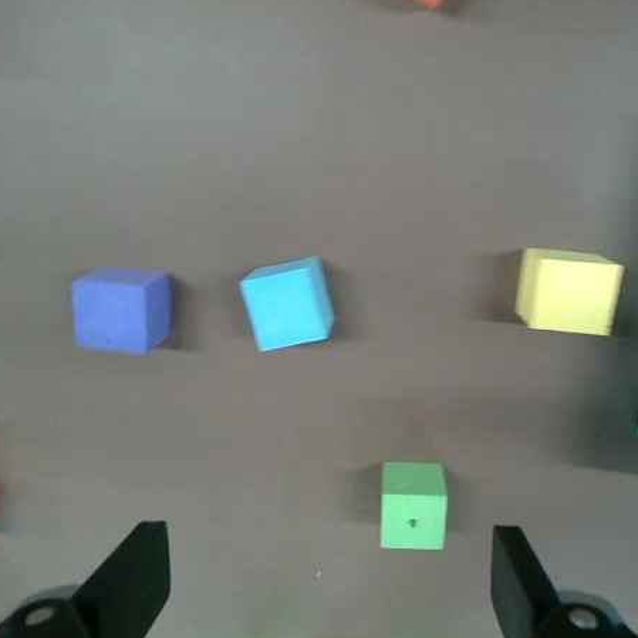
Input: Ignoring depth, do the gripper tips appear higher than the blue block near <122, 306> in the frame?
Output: no
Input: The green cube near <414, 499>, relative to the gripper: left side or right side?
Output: right
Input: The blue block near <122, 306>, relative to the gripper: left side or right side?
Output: left
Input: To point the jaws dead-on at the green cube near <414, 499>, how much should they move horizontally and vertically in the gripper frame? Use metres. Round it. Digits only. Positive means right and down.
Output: 0.05, 0.13
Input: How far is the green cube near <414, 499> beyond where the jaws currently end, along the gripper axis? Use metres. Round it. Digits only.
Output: 0.34
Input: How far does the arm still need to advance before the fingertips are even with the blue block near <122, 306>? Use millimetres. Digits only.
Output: 309
